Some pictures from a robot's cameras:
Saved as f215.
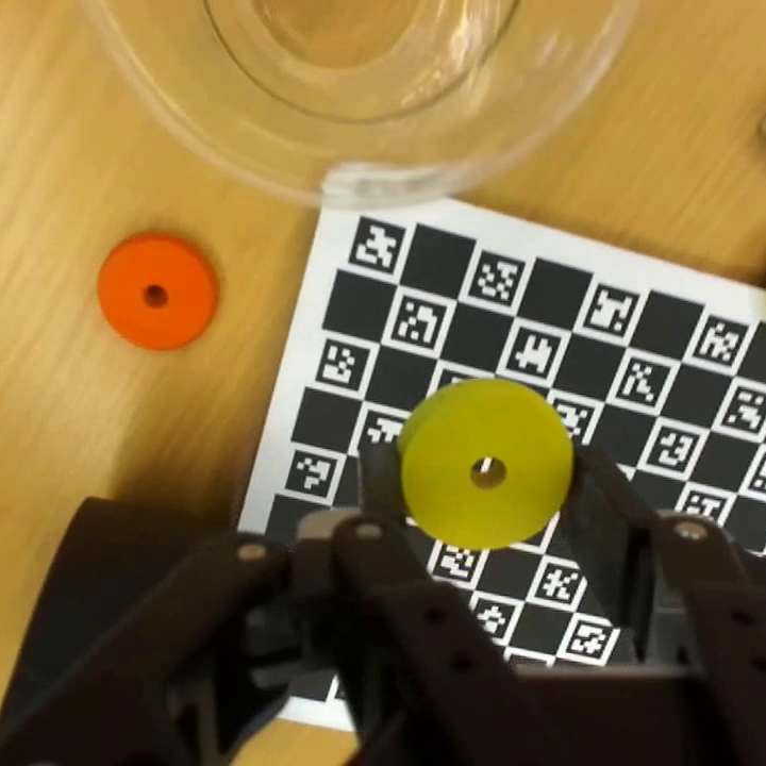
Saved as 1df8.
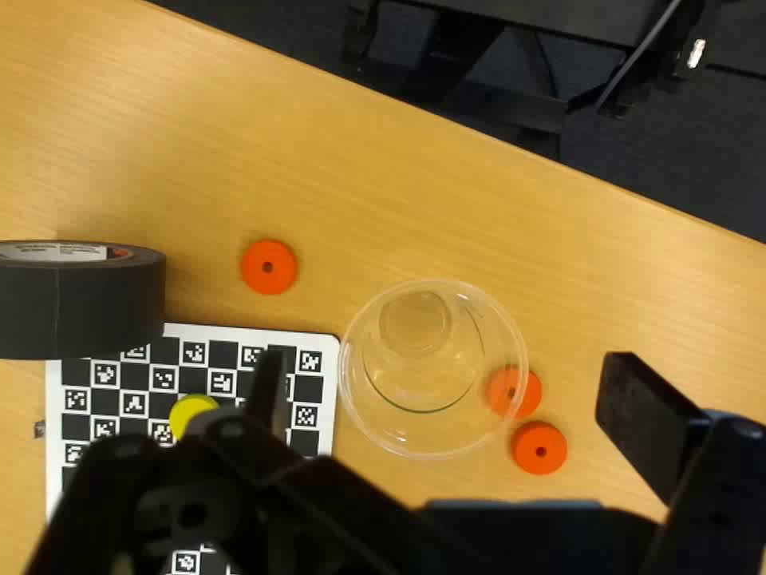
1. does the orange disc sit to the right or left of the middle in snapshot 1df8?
left
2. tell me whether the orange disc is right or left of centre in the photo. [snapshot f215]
left
